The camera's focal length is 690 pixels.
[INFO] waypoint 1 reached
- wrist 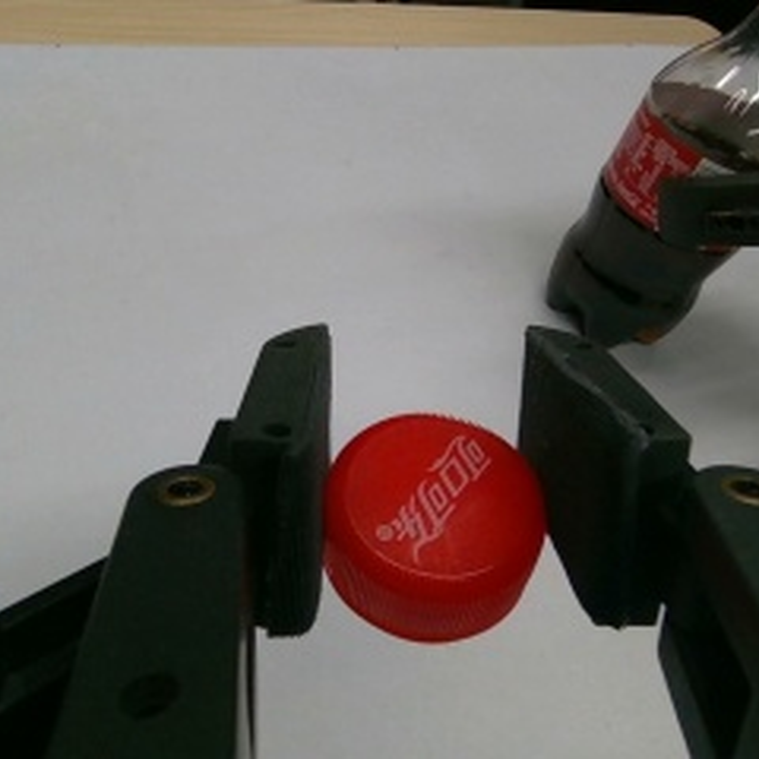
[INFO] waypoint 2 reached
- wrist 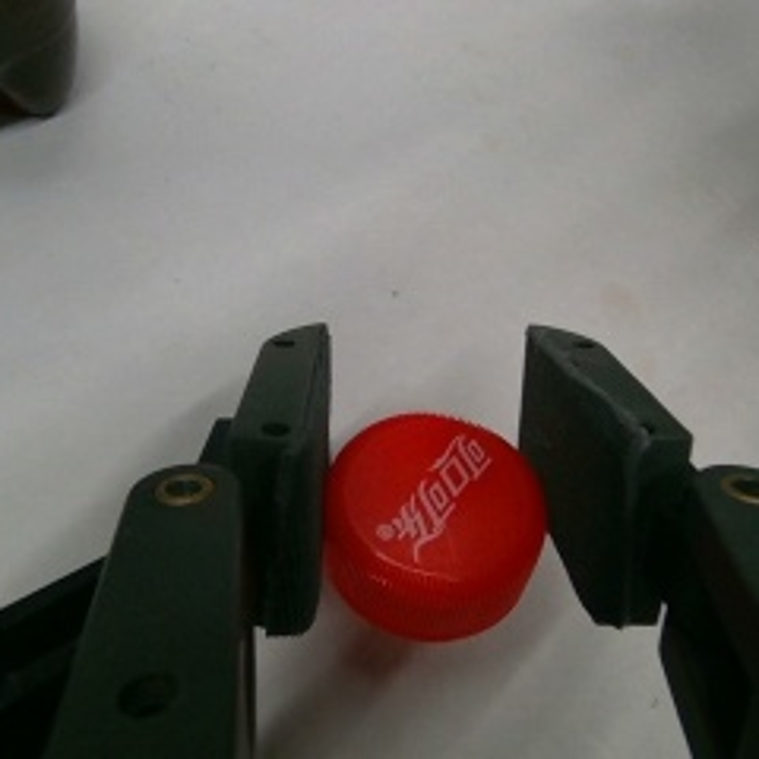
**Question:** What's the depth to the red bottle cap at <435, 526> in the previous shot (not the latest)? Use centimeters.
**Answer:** Estimated at 8.9 cm.

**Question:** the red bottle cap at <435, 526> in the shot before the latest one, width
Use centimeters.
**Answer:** roughly 2.9 cm

